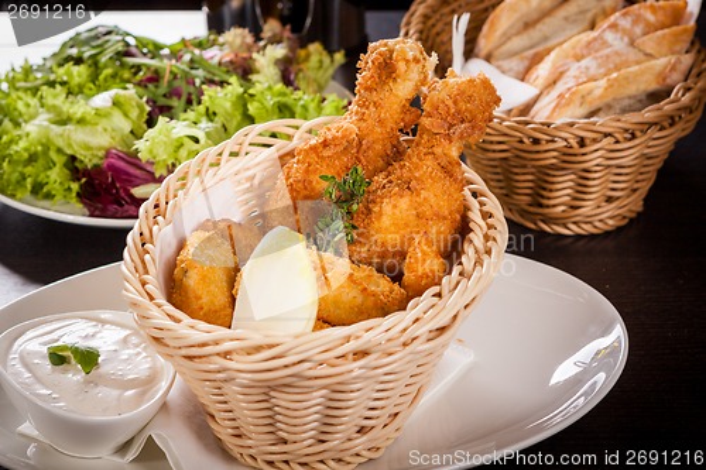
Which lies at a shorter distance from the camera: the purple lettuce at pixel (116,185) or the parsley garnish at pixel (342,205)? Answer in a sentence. Pretty sure it's the parsley garnish.
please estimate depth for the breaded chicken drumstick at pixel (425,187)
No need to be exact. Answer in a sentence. Its depth is about 650 mm.
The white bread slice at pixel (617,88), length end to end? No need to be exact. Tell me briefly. About 114 mm.
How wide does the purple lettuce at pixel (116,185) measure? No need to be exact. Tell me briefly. 55 mm wide.
